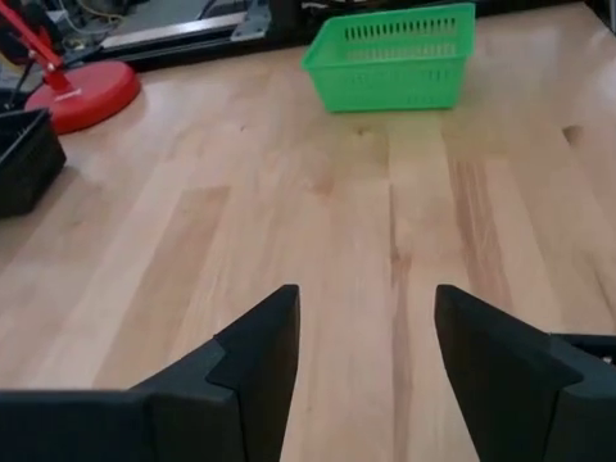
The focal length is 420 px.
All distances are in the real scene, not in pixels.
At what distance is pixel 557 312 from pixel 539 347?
193 mm

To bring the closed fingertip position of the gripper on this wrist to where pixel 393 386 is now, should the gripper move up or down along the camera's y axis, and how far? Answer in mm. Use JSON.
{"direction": "down", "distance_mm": 65}

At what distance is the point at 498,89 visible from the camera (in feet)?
1.288

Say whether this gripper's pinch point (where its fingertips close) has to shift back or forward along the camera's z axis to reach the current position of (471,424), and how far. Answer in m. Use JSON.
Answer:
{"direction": "back", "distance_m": 0.026}

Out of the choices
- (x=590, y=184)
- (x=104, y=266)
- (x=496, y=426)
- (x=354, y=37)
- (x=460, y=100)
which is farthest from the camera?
(x=354, y=37)

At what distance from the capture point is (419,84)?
37.3cm

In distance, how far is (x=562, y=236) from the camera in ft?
0.859

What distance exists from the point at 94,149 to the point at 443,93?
0.385 m

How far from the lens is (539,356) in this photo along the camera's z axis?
65 millimetres

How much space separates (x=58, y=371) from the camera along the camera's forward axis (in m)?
0.282

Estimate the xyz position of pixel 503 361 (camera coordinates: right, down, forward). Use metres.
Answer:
(0.034, 0.022, 0.069)

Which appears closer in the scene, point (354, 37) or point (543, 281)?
point (543, 281)

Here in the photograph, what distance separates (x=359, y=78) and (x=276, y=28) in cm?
24.0

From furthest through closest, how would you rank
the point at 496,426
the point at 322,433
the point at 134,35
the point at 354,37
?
the point at 134,35 > the point at 354,37 > the point at 322,433 > the point at 496,426

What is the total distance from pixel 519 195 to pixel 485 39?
10.42 inches

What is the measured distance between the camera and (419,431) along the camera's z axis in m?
0.204

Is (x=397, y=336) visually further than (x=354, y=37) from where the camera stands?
No

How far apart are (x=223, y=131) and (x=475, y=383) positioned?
41.3 centimetres

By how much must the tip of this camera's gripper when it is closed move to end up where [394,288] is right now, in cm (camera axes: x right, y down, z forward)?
(4.1, 1.7, 15.7)

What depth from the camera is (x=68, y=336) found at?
0.990 ft

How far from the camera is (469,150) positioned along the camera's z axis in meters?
0.340

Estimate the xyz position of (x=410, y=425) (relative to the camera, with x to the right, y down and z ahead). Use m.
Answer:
(0.052, 0.099, 0.207)

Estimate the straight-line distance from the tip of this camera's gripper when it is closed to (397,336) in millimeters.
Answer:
144

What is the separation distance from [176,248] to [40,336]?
11.3cm

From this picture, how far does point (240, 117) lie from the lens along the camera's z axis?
46.2cm

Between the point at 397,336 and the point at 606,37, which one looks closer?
the point at 397,336

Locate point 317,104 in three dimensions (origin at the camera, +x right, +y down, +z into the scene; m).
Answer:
(0.011, -0.135, 0.446)
